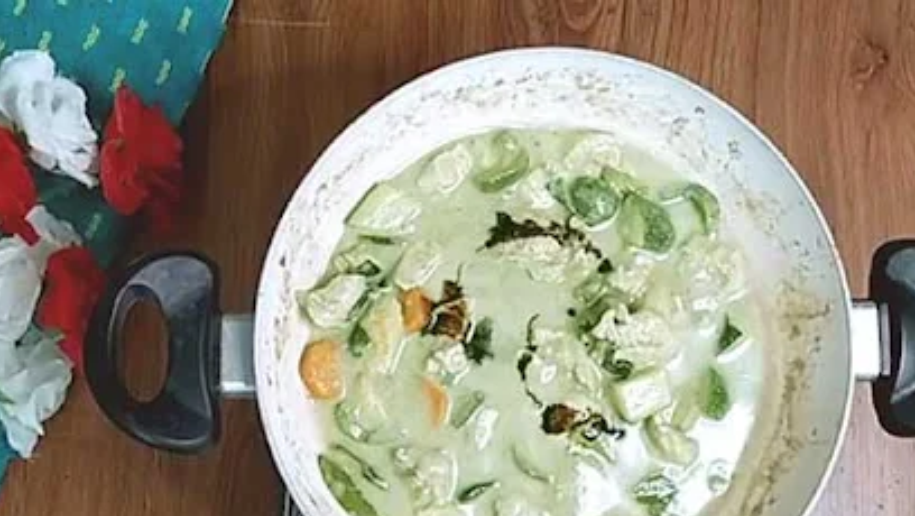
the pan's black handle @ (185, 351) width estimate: 0.06m
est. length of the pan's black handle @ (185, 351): 0.09m
